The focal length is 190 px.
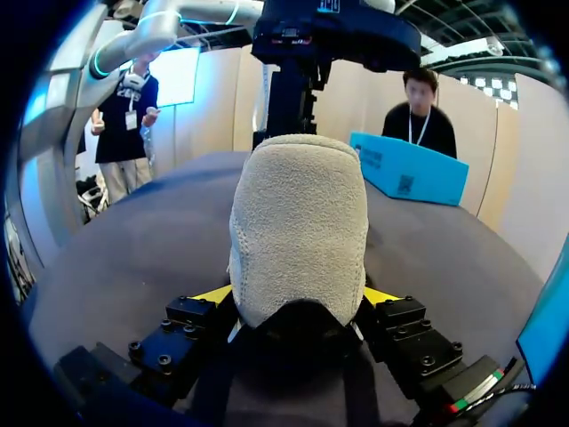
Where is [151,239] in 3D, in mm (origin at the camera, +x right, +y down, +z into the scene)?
(-191, 28, 190)

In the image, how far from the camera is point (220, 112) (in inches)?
64.42

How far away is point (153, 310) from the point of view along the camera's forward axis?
107mm

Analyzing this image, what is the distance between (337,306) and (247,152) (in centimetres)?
86.4

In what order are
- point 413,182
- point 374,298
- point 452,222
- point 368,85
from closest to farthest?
point 374,298, point 452,222, point 413,182, point 368,85

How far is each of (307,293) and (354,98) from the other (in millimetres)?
1904

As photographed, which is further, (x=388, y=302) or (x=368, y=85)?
(x=368, y=85)

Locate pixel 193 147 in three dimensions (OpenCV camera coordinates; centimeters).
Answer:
(-112.0, -77.2, 169.5)

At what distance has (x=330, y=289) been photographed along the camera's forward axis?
0.077m

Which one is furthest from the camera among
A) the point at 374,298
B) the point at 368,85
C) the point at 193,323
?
the point at 368,85

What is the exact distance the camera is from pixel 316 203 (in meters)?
0.077

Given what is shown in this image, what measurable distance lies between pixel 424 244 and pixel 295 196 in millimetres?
256

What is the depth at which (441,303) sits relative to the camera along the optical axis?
0.135 metres

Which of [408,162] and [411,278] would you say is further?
[408,162]

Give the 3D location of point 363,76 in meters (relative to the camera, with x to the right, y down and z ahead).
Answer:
(0.649, -1.393, 1.367)

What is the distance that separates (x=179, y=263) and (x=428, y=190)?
0.543 meters

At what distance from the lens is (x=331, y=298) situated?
7.8cm

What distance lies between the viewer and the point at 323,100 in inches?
56.42

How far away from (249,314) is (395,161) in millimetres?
432

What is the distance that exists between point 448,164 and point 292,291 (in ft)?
1.759

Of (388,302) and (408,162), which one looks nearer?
(388,302)

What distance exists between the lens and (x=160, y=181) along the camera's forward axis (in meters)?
0.405

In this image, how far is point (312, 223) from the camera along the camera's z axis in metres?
0.076
